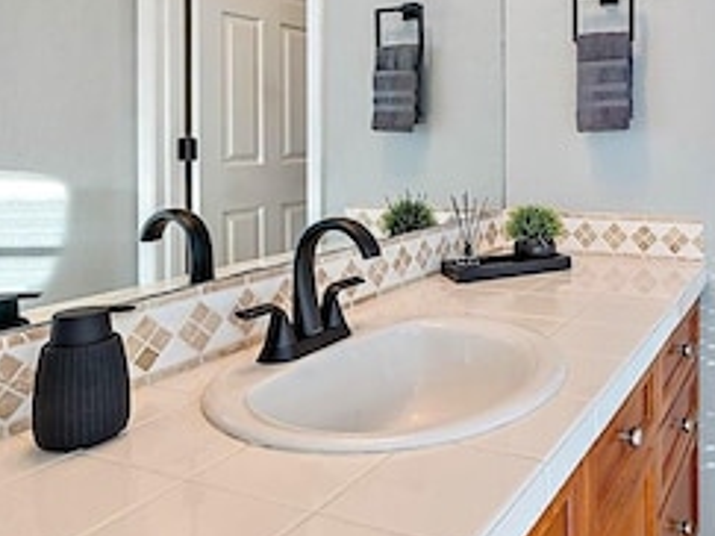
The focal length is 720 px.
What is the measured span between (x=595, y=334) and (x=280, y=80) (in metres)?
0.73

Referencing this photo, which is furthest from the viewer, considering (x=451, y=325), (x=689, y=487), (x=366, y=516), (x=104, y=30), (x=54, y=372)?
(x=689, y=487)

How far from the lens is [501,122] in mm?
1865

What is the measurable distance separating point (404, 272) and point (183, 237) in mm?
565

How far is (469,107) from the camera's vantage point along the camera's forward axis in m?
1.79

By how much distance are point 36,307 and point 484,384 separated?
610 mm

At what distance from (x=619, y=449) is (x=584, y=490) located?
6.8 inches

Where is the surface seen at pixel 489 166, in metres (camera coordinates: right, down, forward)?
(0.35, -0.27, 1.86)

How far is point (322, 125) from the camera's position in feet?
4.88

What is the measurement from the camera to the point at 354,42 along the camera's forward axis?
60.8 inches

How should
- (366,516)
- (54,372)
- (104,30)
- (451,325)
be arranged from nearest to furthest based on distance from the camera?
(366,516), (54,372), (104,30), (451,325)

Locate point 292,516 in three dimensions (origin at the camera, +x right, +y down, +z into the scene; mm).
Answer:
(-40, 208, 717)

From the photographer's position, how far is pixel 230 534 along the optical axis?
2.32ft

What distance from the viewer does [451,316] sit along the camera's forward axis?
1319 mm

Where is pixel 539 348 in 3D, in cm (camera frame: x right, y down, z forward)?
(28, 12, 108)

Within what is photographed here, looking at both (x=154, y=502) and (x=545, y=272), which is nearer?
(x=154, y=502)

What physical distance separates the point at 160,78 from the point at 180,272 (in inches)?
11.1

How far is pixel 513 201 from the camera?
1895 millimetres

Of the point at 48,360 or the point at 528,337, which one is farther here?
the point at 528,337

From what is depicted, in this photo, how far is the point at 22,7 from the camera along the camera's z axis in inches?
39.1

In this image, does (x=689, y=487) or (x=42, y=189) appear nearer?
(x=42, y=189)

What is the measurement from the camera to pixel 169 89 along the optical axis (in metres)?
1.16

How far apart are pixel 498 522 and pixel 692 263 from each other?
115 centimetres
